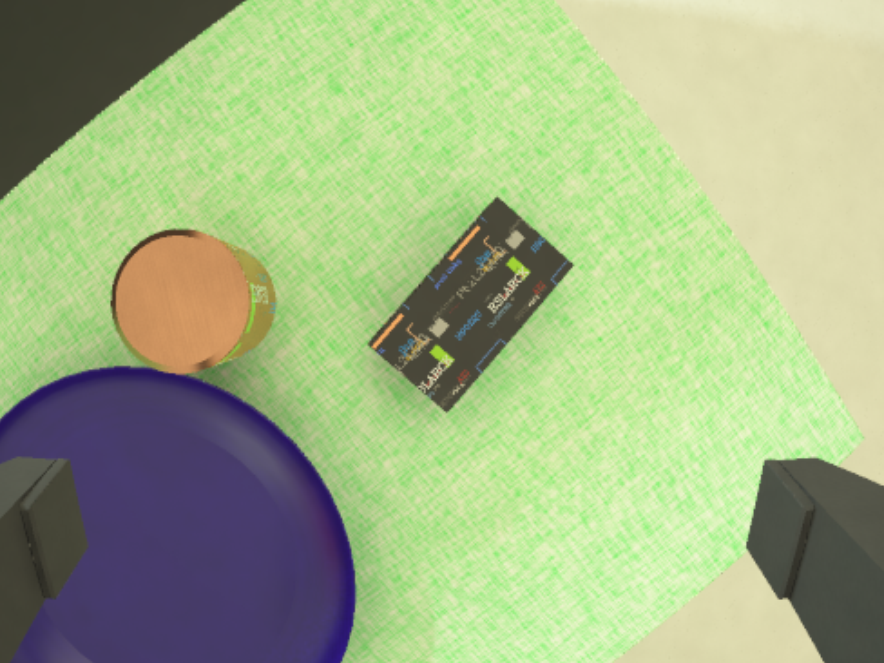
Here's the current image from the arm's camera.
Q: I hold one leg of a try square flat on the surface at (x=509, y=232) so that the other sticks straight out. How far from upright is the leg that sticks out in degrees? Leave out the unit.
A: 0
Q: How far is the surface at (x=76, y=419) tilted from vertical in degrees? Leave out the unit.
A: 65
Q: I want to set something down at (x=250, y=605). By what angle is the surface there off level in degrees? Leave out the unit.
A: 0
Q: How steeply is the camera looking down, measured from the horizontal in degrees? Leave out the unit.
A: 85
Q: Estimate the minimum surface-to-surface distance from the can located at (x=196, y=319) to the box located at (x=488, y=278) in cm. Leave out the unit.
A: 6
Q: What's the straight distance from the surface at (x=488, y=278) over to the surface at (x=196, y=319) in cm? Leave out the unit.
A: 17
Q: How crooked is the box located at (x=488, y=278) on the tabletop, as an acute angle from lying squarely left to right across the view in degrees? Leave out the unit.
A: 49
